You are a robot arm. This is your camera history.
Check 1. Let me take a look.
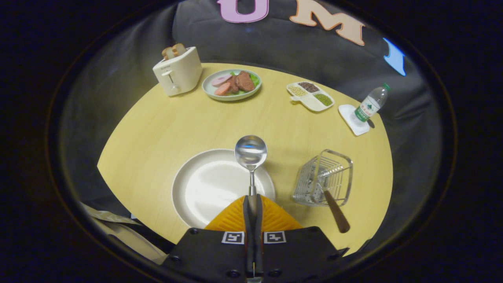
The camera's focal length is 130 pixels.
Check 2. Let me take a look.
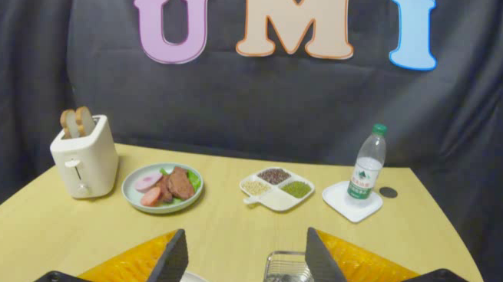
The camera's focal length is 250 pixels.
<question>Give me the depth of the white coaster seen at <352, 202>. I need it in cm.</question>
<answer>54.5 centimeters</answer>
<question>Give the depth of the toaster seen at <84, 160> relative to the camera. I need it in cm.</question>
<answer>48.9 centimeters</answer>
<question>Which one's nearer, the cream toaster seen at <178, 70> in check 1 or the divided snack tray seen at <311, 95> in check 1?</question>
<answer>The cream toaster</answer>
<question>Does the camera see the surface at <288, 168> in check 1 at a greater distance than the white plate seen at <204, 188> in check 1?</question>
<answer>Yes</answer>
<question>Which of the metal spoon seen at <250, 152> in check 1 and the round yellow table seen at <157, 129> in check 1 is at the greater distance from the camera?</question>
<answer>The round yellow table</answer>
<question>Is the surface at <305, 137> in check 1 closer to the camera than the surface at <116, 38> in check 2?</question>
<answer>Yes</answer>
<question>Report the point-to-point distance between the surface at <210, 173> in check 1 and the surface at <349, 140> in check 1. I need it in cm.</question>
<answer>41.1 centimeters</answer>
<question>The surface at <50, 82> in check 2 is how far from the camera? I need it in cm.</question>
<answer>73.8 centimeters</answer>
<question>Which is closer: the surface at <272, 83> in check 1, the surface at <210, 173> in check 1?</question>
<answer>The surface at <210, 173> in check 1</answer>
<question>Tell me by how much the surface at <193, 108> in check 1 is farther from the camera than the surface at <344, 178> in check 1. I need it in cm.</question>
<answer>8.6 centimeters</answer>
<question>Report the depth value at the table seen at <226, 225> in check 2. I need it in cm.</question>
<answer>50.0 centimeters</answer>
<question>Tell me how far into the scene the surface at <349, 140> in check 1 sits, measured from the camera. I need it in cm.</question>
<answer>32.7 centimeters</answer>
